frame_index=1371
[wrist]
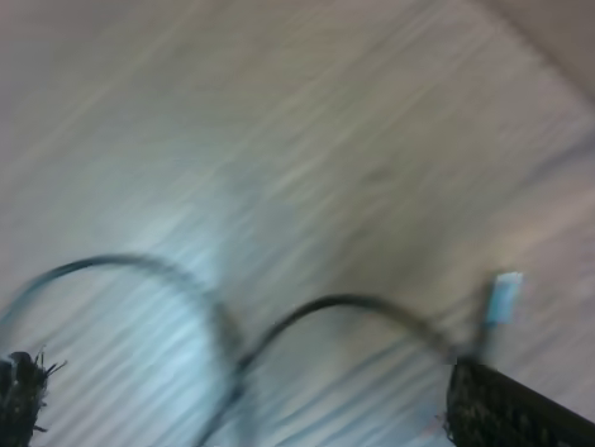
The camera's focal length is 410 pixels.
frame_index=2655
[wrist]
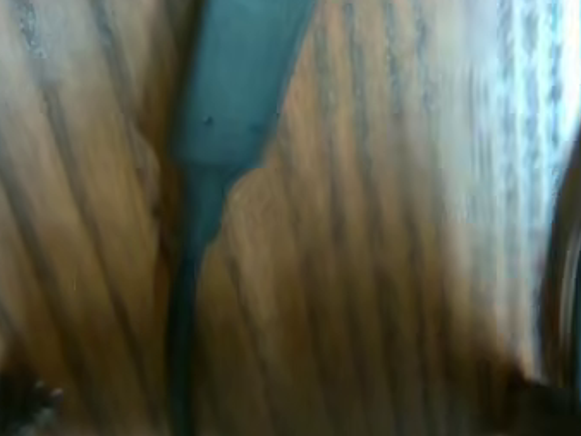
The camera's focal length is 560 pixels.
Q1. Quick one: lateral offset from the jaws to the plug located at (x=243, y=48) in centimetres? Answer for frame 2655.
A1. 0.3 centimetres left.

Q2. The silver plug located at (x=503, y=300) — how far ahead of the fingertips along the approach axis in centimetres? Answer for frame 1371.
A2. 11.8 centimetres.

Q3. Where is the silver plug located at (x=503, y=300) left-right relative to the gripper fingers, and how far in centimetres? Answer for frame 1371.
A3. 14.0 centimetres right.

